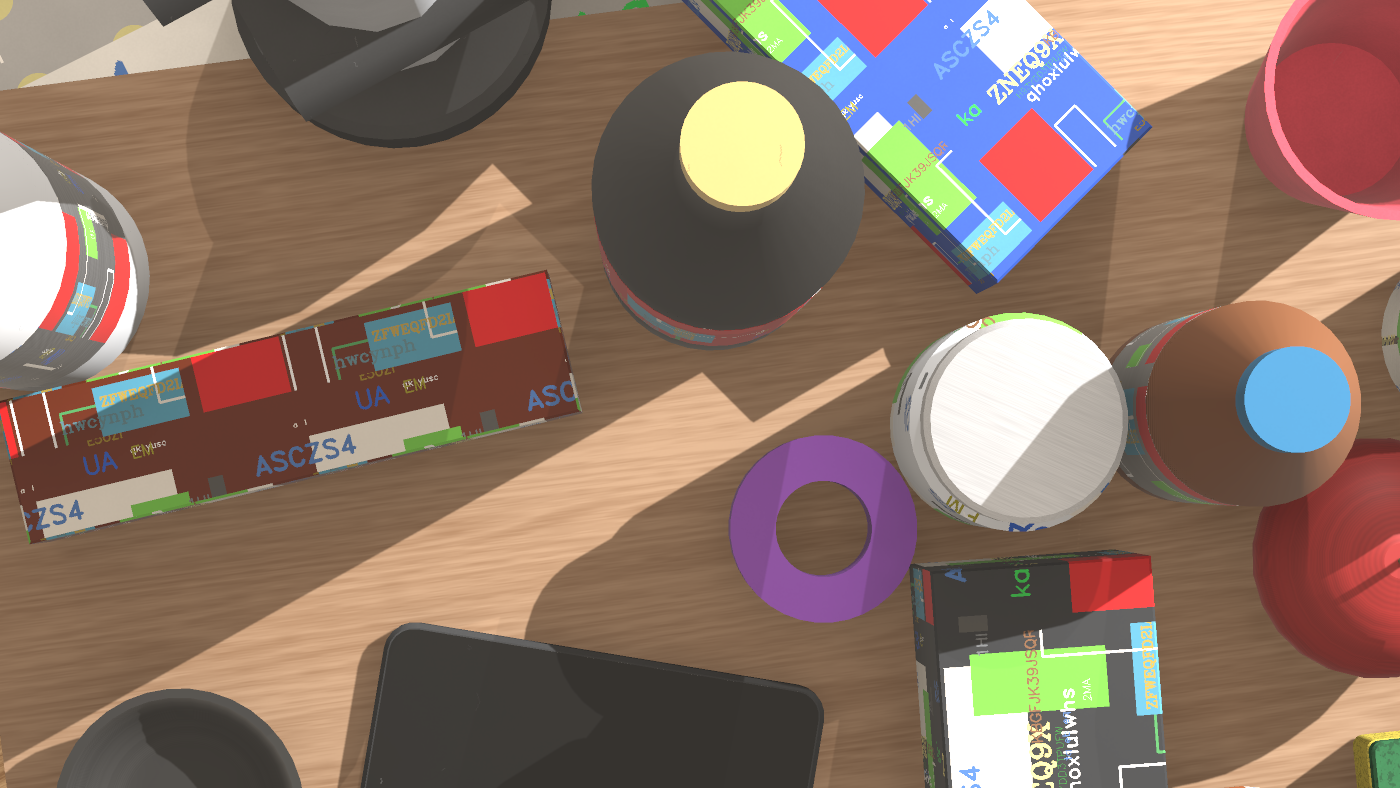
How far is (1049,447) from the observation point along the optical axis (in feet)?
3.06

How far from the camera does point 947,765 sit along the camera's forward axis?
95.3cm

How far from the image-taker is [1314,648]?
3.222ft

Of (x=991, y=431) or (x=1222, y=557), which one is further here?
(x=1222, y=557)

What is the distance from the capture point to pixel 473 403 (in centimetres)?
99.2

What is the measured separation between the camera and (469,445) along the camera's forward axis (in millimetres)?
1028

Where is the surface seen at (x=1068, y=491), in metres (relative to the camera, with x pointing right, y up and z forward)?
(0.113, -0.030, 0.933)

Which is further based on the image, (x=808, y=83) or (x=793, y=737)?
(x=793, y=737)

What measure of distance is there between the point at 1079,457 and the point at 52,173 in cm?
32.0

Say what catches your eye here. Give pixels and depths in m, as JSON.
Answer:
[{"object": "bottle", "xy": [1237, 406], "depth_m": 0.866}, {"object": "box", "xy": [289, 407], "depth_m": 0.991}]

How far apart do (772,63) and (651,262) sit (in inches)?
2.62

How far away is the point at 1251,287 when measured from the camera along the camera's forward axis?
1.03 meters

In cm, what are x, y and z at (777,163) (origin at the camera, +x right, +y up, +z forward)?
(1.9, 5.5, 73.1)

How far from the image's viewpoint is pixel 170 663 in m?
1.02

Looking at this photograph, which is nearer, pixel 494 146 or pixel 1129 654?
pixel 1129 654

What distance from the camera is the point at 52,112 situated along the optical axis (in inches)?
40.47

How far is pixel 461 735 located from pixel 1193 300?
28.7cm

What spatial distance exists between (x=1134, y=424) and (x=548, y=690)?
0.22 meters
